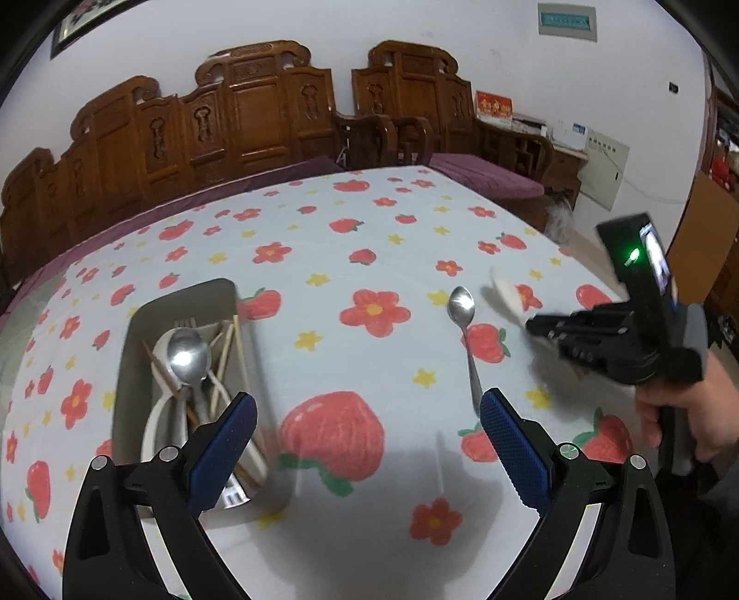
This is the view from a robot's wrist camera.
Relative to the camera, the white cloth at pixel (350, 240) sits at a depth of 40 centimeters.
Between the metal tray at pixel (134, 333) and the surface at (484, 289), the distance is 39 centimeters.
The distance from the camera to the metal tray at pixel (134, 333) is 21 centimeters.
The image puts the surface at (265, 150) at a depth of 103 centimeters.
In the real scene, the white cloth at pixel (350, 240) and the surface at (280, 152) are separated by 96 centimeters, point to point.
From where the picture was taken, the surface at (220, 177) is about 100 centimeters away.
